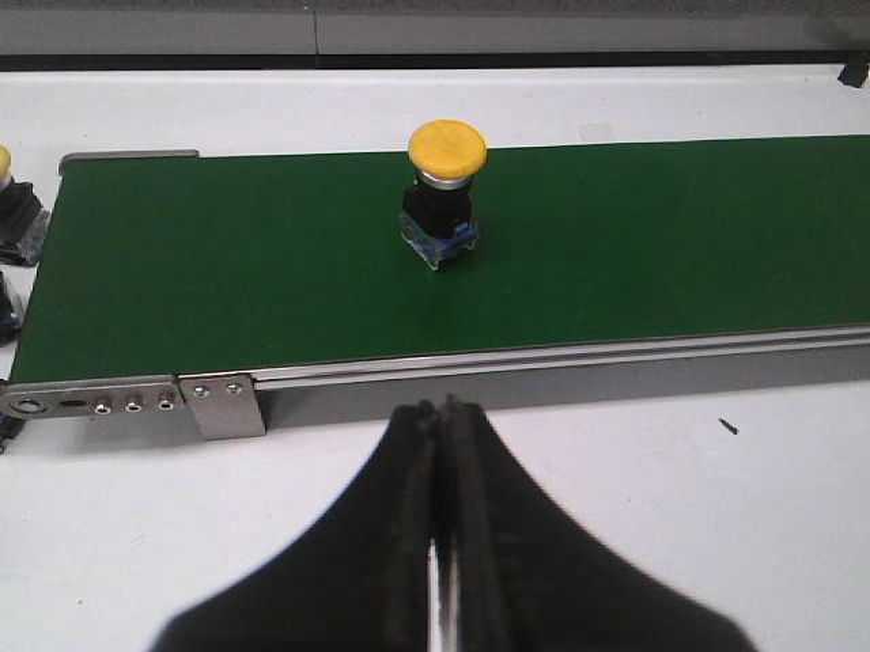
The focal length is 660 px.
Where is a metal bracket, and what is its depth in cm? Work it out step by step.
Location: (222, 401)
Edges: (191, 408), (256, 402)
Size in pixels = sqrt((256 - 191)^2 + (408 - 402)^2) = 65 px
Real size ≈ 3.2 cm
Depth = focal length * real size / size in pixels = 660 * 3.2 / 65 = 32.5 cm
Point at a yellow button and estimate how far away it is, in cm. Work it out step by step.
Location: (445, 148)
Edges: (409, 150), (485, 150)
Size in pixels = 485 - 409 = 76 px
Real size ≈ 3.5 cm
Depth = focal length * real size / size in pixels = 660 * 3.5 / 76 = 30.4 cm
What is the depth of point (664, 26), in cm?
58.3
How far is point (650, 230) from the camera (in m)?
0.397
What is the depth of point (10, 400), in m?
0.308
